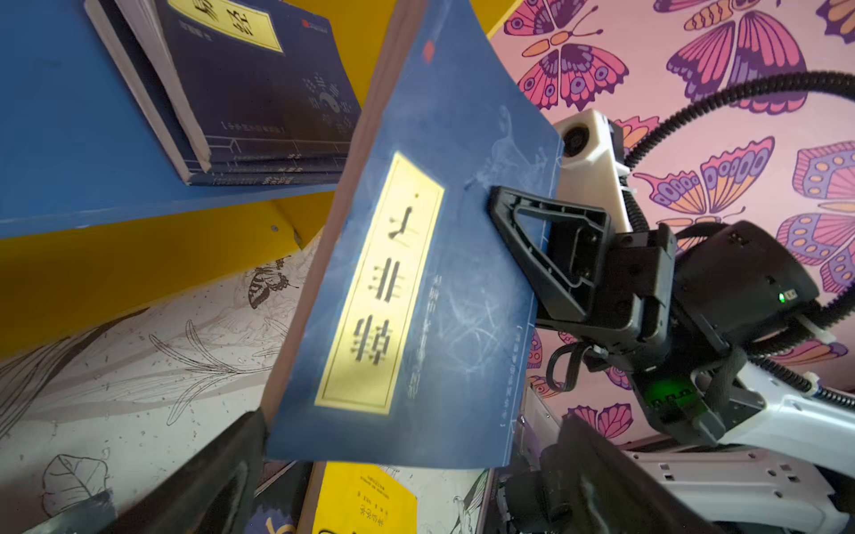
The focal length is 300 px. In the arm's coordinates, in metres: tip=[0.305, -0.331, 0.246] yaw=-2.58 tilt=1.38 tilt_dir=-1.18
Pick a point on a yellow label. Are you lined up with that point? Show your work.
Yellow label: pixel (363, 360)
Going straight down, the gripper lands at: (364, 454)
Error right in the picture ≈ -0.016 m
Error up in the picture ≈ 0.020 m
Picture right, in the arm's axes = (cos(yaw), sin(yaw)) = (cos(-2.58), sin(-2.58)) = (-0.846, -0.533)
Picture up, in the arm's axes = (-sin(yaw), cos(yaw)) = (0.533, -0.846)
Move = error right * picture right + error up * picture up = -0.016 * (-0.846, -0.533) + 0.020 * (0.533, -0.846) = (0.024, -0.008) m
Goal = tip + move = (0.305, -0.331) + (0.024, -0.008) = (0.329, -0.339) m
Distance to move = sqrt(0.024^2 + (-0.008)^2) = 0.025 m
Lined up (within 0.02 m)? 0.025 >= 0.02, so no
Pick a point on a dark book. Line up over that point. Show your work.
Dark book: pixel (396, 381)
Going straight down, the gripper lands at: (364, 454)
Error right in the picture ≈ 0.002 m
Error up in the picture ≈ 0.020 m
Picture right, in the arm's axes = (cos(yaw), sin(yaw)) = (cos(-2.58), sin(-2.58)) = (-0.846, -0.533)
Picture up, in the arm's axes = (-sin(yaw), cos(yaw)) = (0.533, -0.846)
Move = error right * picture right + error up * picture up = 0.002 * (-0.846, -0.533) + 0.020 * (0.533, -0.846) = (0.009, -0.018) m
Goal = tip + move = (0.305, -0.331) + (0.009, -0.018) = (0.314, -0.349) m
Distance to move = sqrt(0.009^2 + (-0.018)^2) = 0.02012 m
Lined up already (within 0.02 m)? 0.02012 >= 0.02, so no
